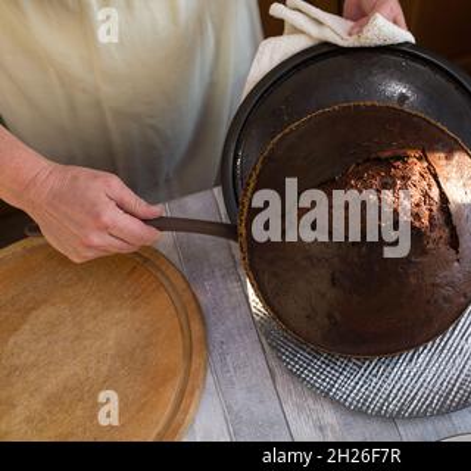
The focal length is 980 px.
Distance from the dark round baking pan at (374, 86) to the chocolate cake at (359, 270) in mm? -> 216
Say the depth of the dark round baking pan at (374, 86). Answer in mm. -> 1005
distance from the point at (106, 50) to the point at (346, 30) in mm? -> 273
